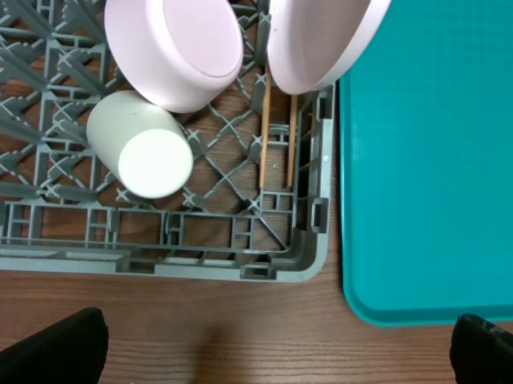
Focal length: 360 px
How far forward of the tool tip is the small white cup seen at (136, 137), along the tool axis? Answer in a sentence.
In the pointing direction, the distance still to close between the jaws and the small white cup seen at (136, 137) is 17.9 centimeters.
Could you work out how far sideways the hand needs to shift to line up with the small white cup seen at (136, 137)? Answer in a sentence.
In the left-right direction, the small white cup seen at (136, 137) is displaced from the claw by 10.3 centimeters to the left.
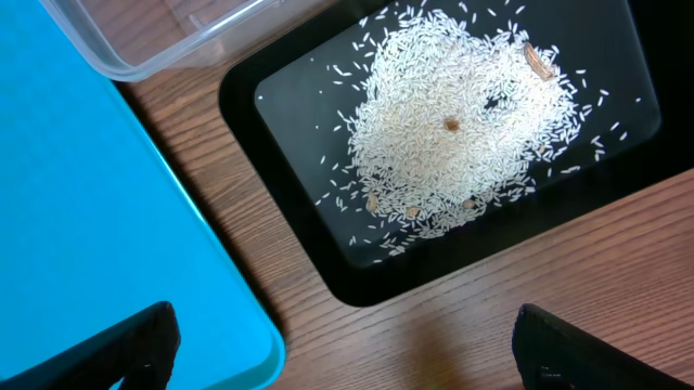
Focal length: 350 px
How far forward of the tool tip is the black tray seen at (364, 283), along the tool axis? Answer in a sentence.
In the pointing direction, the distance still to close between the jaws and the black tray seen at (364, 283) is 15.8 centimeters.
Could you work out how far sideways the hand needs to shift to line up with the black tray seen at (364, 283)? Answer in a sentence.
In the left-right direction, the black tray seen at (364, 283) is displaced from the claw by 1.6 centimeters to the right.
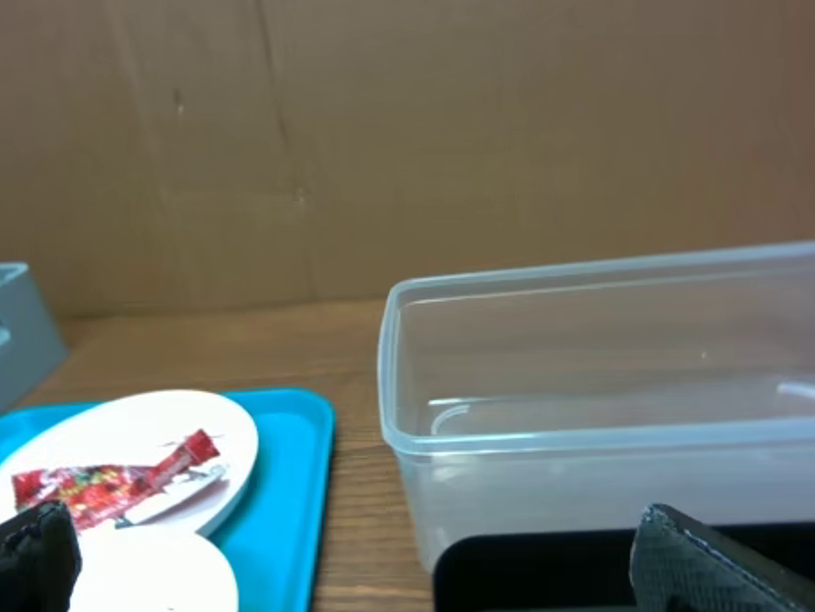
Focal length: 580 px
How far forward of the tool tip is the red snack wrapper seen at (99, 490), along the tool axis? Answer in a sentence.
In the pointing direction, the distance still to close between the jaws and the red snack wrapper seen at (99, 490) is 21.3 centimeters.
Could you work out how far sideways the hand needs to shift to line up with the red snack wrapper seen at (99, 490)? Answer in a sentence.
In the left-right direction, the red snack wrapper seen at (99, 490) is displaced from the claw by 16.0 centimeters to the left.
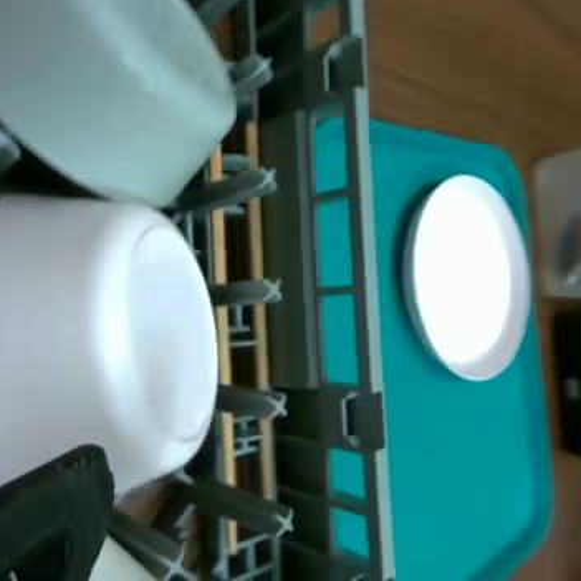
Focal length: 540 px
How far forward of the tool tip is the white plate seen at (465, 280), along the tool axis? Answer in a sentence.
In the pointing direction, the distance still to close between the jaws and the white plate seen at (465, 280) is 38.0 centimeters.
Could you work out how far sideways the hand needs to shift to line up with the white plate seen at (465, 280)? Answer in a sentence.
In the left-right direction, the white plate seen at (465, 280) is displaced from the claw by 8.8 centimeters to the right.
